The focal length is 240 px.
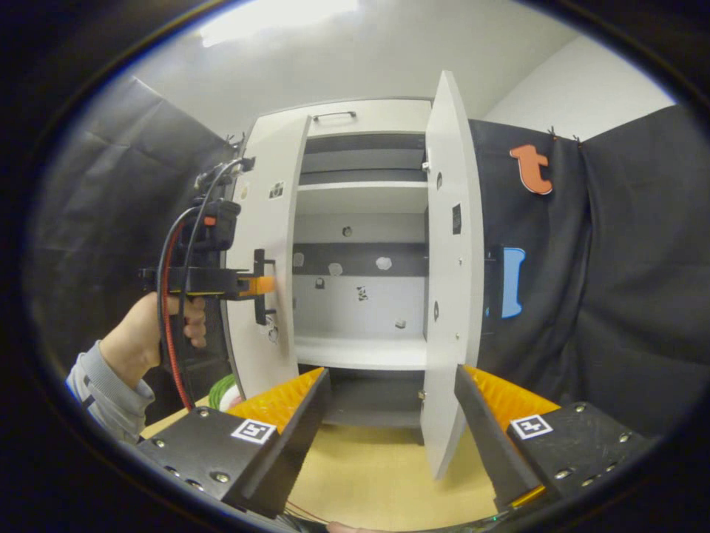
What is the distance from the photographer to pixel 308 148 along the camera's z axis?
20.99 inches

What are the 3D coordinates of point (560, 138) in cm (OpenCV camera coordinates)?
(88.6, -68.3, 61.0)

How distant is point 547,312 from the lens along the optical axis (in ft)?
2.122

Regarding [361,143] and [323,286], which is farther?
[323,286]

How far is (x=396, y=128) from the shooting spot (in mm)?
444

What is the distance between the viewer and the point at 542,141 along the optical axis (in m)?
0.649

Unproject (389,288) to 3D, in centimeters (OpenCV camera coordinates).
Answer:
(9.7, 7.0, 66.3)

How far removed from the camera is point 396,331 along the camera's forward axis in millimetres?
657

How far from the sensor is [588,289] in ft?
1.893

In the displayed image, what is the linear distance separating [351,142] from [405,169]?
0.711ft

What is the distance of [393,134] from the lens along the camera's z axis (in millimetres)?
451

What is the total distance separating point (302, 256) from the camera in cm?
70.8

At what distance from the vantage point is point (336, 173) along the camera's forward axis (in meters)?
0.684

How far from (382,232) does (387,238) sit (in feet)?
0.088

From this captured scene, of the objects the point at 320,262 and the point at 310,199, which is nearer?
the point at 310,199

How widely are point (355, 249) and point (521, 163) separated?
747 mm

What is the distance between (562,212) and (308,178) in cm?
94.2

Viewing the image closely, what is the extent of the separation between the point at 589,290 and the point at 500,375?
1.768 ft

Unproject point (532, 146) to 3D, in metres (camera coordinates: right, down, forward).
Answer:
(0.711, -0.586, 0.660)

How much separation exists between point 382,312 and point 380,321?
0.031 metres

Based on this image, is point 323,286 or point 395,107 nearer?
point 395,107
